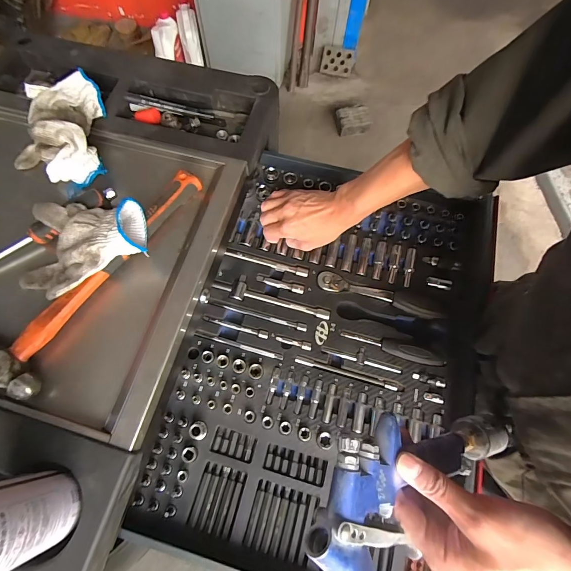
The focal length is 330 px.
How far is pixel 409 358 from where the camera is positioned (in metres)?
0.48

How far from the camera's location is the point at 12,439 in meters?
0.32

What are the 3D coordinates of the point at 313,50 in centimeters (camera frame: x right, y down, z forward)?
(14.6, -124.4, 179.0)

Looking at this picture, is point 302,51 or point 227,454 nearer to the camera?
point 227,454

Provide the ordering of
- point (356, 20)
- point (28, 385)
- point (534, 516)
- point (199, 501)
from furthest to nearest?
point (356, 20), point (199, 501), point (28, 385), point (534, 516)

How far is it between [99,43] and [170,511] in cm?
243.6

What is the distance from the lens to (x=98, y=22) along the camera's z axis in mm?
1840

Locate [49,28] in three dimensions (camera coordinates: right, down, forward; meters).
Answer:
(-1.262, -1.370, 1.737)

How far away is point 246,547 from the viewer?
392mm

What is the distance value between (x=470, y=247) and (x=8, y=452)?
0.65m

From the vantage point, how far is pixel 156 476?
41.0 centimetres

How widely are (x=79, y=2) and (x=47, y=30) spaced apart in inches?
13.09

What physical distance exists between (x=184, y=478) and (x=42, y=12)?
2352mm

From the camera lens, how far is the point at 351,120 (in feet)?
5.51

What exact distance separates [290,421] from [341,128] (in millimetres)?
1636

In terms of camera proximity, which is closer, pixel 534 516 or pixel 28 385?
pixel 534 516

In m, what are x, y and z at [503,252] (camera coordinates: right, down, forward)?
(0.951, -0.144, 1.508)

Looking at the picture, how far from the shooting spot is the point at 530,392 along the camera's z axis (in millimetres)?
254

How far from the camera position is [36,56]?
0.52 meters

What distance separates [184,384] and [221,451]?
0.327ft

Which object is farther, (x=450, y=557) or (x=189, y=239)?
(x=189, y=239)

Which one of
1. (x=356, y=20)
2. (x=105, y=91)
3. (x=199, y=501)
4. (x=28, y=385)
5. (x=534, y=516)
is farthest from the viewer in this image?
(x=356, y=20)

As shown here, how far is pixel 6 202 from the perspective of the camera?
44.6 centimetres
